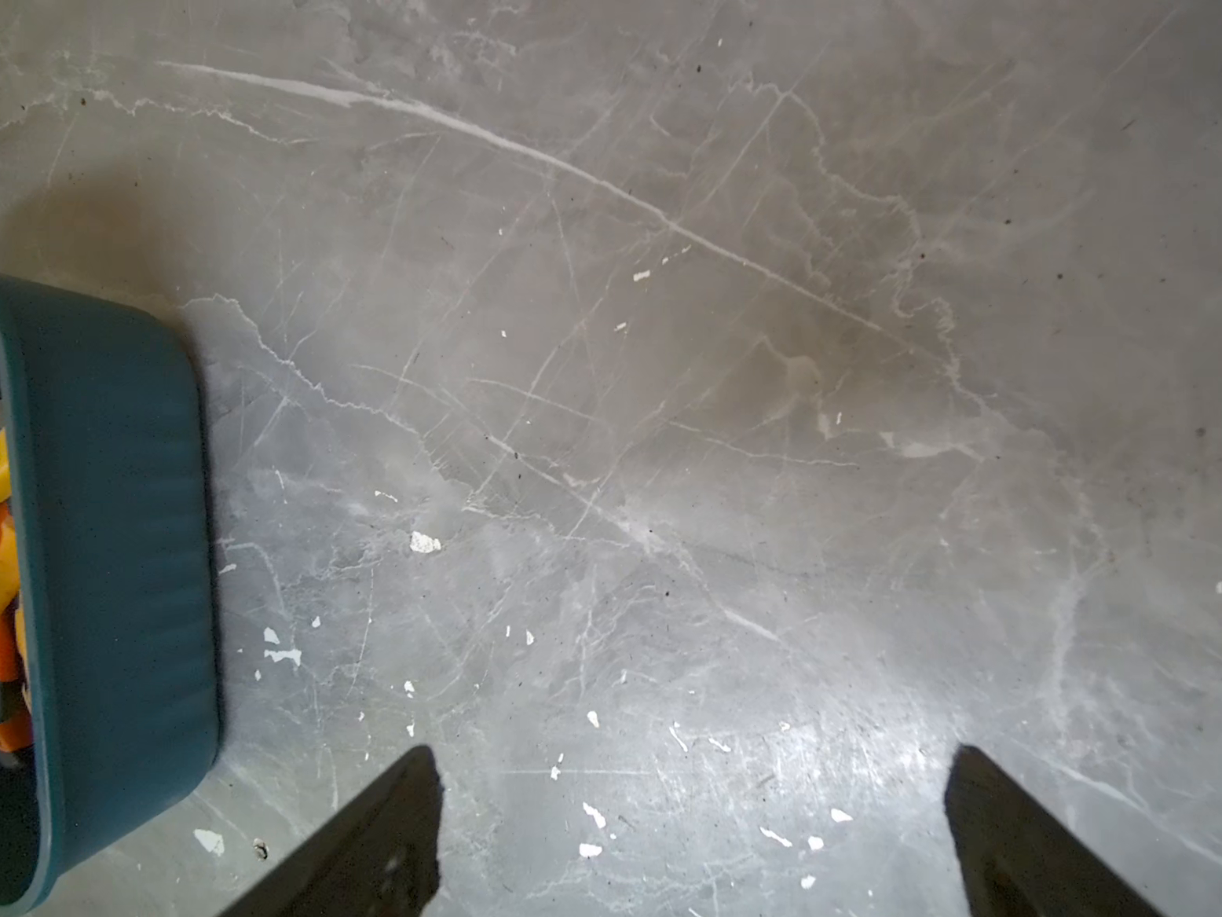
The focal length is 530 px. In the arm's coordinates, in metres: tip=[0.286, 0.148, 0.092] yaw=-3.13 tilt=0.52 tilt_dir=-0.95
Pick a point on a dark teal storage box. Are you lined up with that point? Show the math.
Dark teal storage box: pixel (96, 375)
Spot straight below the gripper: (766, 625)
Offset right in the image: about -0.259 m
Offset up in the image: about 0.082 m
Image right, in the arm's axes = (cos(yaw), sin(yaw)) = (cos(-3.13), sin(-3.13)) = (-1.000, -0.012)
Image up, in the arm's axes = (-sin(yaw), cos(yaw)) = (0.012, -1.000)
Move = offset right * image right + offset up * image up = -0.259 * (-1.000, -0.012) + 0.082 * (0.012, -1.000) = (0.260, -0.079) m
New position = tip + move = (0.286, 0.148) + (0.260, -0.079) = (0.546, 0.069) m
Distance to move = sqrt(0.260^2 + (-0.079)^2) = 0.272 m
Lined up (within 0.02 m)? 0.272 >= 0.02, so no
